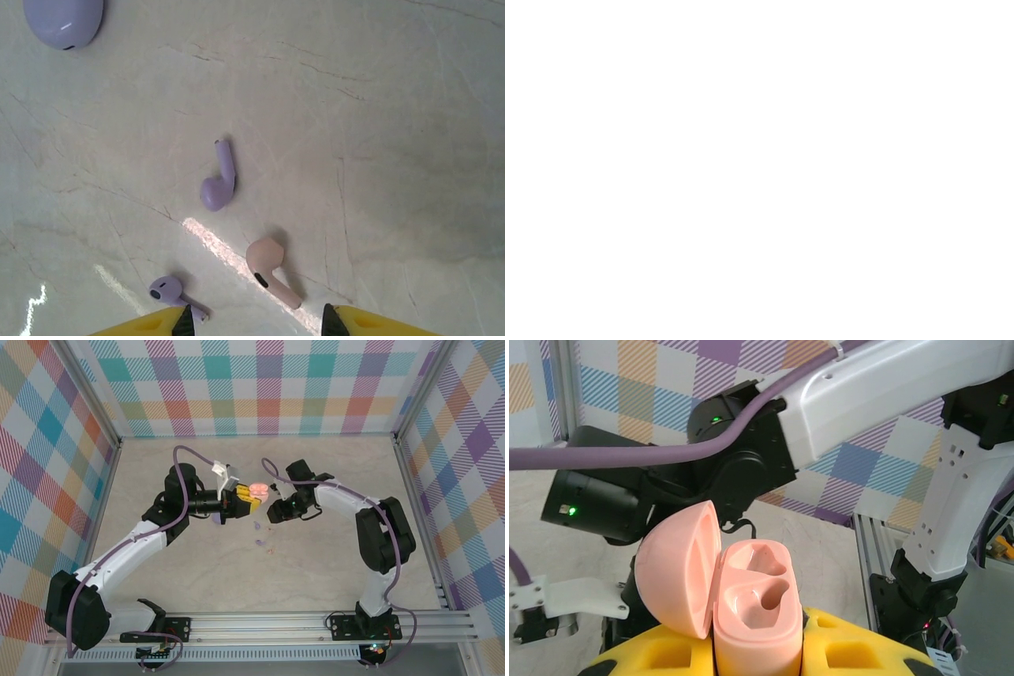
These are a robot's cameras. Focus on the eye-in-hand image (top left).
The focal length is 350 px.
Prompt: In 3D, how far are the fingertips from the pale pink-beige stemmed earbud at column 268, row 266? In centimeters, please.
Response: Measured at the fingertips, my distance to the pale pink-beige stemmed earbud at column 268, row 266 is 5.2 centimeters.

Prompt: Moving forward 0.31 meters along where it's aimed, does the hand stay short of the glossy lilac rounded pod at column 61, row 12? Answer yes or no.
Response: no

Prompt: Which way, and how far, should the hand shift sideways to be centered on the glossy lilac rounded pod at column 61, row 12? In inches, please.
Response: The lateral shift required before the jaws line up with the glossy lilac rounded pod at column 61, row 12 is 3.9 inches left.

